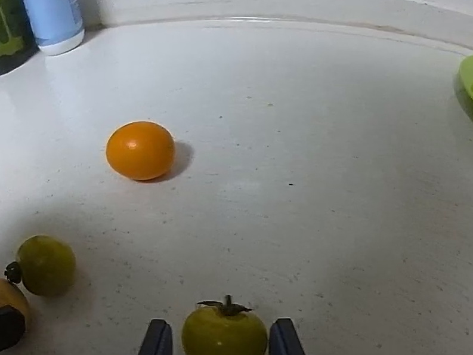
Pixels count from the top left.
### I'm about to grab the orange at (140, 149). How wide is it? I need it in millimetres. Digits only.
39

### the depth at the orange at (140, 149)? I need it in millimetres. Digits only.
185

